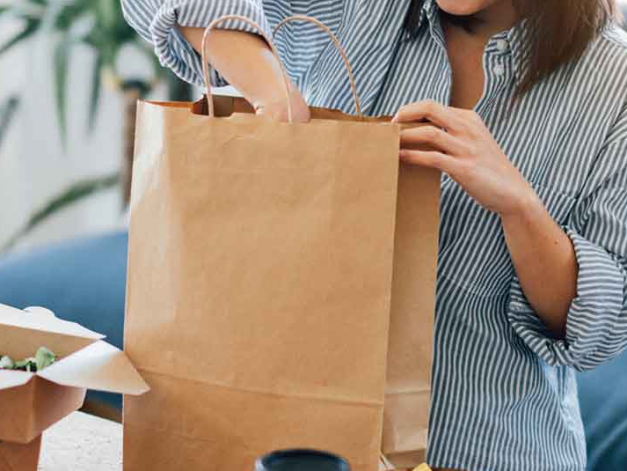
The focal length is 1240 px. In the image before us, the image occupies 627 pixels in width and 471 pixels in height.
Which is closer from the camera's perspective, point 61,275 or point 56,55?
point 61,275

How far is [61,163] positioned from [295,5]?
220 centimetres

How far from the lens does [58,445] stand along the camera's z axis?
1.14m

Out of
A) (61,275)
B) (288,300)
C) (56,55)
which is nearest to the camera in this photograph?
(288,300)

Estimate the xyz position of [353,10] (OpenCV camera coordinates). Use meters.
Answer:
(0.04, -0.23, 1.24)

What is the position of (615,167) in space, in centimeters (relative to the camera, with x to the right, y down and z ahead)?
(28, -6, 114)

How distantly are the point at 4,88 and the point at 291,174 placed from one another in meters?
2.49

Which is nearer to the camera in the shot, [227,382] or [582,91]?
[227,382]

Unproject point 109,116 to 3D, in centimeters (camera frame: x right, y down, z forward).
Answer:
(-55, -32, 338)

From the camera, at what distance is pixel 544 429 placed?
47.6 inches

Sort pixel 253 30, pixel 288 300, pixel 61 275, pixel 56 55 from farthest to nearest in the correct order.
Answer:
pixel 56 55 → pixel 61 275 → pixel 253 30 → pixel 288 300

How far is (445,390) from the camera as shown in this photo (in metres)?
1.18

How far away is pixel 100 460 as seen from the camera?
110cm

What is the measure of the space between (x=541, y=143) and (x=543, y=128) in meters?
0.02

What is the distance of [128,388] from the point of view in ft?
3.11

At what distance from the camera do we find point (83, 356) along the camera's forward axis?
97cm

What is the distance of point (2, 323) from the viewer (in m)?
1.07

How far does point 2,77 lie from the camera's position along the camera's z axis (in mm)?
3248

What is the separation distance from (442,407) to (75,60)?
236 centimetres

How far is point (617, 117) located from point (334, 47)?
0.29m

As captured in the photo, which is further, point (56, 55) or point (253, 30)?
point (56, 55)

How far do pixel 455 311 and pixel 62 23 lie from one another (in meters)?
1.93

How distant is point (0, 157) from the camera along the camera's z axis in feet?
10.7
